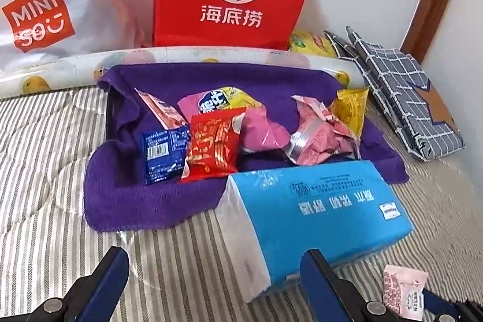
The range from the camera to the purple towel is 19.7 cm.
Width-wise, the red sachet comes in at 4.1 cm.
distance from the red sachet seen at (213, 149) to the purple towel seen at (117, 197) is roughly 8.4 cm
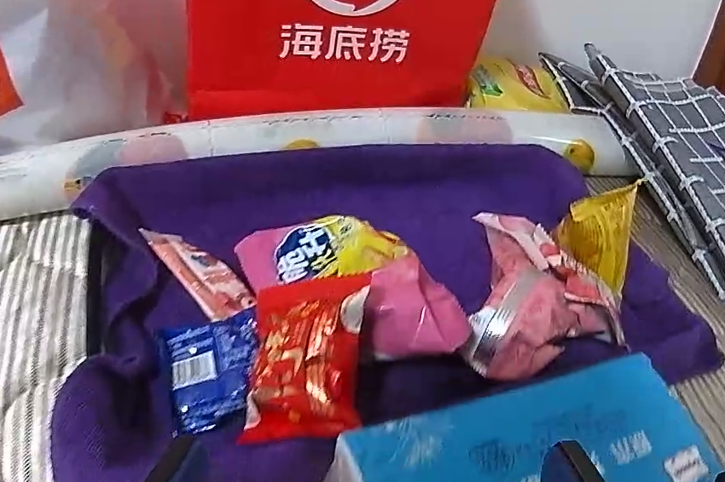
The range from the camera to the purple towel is 37.2 cm.
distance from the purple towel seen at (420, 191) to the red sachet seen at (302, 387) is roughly 22.0 cm
